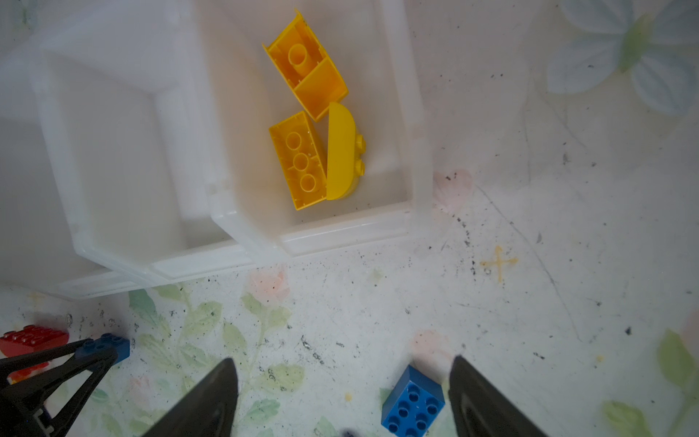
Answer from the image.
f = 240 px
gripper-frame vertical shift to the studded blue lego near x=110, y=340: Down by 14 cm
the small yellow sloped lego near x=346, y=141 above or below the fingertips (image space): Above
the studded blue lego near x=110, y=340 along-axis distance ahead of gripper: 13 cm
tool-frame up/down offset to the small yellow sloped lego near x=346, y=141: Up by 6 cm
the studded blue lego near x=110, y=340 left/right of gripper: Left
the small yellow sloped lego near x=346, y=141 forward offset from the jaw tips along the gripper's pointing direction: 11 cm
